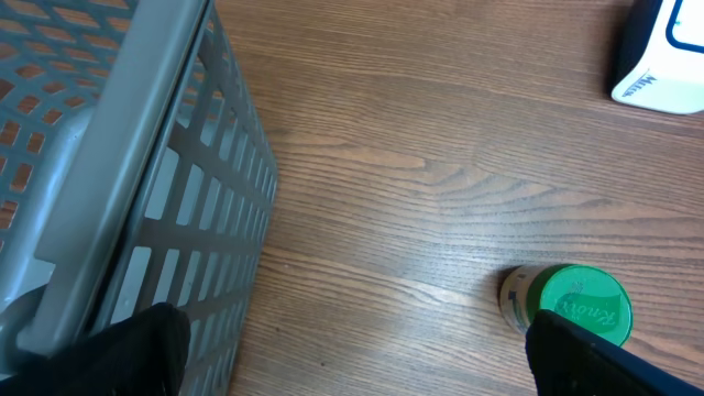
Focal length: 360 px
[INFO] gripper tip distance to the grey plastic lattice basket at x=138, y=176 (meters): 0.065
